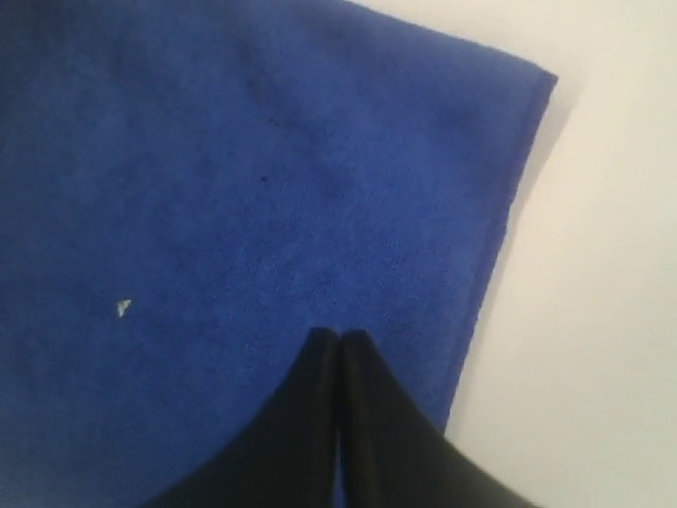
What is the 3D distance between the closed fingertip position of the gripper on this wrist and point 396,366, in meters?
0.044

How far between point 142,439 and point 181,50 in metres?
0.127

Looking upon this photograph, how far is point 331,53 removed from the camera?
0.587 ft

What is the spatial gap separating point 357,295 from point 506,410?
0.060 m

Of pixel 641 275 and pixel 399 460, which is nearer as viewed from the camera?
pixel 399 460

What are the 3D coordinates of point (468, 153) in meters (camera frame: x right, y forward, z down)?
(0.043, 0.172, -0.026)

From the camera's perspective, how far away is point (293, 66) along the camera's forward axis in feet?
0.583

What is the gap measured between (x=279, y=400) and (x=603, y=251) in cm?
13.7

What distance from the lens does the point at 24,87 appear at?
0.596 feet

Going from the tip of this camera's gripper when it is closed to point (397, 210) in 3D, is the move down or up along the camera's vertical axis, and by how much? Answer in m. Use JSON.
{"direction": "up", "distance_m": 0.039}

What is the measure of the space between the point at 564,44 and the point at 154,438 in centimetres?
19.2

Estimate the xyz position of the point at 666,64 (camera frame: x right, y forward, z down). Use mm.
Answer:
(119, 189, -60)

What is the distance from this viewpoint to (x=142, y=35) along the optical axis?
0.600 ft

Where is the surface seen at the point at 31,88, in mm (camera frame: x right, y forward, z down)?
(-105, 182, -49)

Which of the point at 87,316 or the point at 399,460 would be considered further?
the point at 87,316

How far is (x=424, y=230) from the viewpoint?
16.7 cm

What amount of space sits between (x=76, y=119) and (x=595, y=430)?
19.9 cm

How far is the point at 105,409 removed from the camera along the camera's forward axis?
16.1 cm

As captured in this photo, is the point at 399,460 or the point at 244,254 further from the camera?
the point at 244,254

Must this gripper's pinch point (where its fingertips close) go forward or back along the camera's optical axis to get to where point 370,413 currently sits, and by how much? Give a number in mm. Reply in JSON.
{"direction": "back", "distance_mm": 38}

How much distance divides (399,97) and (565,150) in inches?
2.42

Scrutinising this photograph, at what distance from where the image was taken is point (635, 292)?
6.88 inches

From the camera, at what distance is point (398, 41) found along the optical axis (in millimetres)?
180

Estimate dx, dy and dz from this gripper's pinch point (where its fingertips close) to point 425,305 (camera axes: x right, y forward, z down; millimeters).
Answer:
(28, 43, -9)

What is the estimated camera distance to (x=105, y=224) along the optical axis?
0.172 metres
